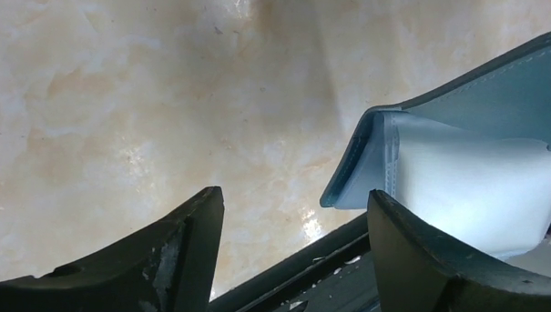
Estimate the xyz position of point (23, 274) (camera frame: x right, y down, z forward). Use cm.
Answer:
(-14.4, 6.8, 23.0)

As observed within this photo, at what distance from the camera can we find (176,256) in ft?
0.31

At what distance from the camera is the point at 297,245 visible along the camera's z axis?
31.1 cm

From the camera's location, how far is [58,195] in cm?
22.4

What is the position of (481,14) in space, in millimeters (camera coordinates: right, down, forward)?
(171, -118, 315)

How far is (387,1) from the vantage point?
273 millimetres

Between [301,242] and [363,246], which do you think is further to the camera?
[363,246]

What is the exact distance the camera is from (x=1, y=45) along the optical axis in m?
0.19

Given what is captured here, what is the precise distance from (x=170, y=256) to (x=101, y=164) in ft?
0.52

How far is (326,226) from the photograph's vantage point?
31.8cm

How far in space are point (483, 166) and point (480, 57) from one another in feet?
0.73

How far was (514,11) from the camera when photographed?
330 mm

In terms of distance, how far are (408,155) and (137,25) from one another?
0.515 ft

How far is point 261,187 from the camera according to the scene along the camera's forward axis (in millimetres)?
280

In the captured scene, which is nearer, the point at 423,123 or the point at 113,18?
the point at 423,123

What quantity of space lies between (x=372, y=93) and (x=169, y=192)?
16.2cm

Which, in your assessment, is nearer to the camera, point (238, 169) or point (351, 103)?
point (238, 169)

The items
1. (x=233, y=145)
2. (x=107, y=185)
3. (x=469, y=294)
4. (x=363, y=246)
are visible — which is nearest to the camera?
(x=469, y=294)

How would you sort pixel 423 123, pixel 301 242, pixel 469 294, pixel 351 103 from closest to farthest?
pixel 469 294
pixel 423 123
pixel 351 103
pixel 301 242

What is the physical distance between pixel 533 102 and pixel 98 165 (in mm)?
212

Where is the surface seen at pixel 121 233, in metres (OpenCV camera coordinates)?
(-0.095, 0.048, 0.247)

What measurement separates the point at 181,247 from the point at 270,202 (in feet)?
0.62

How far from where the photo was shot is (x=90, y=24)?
20.3cm
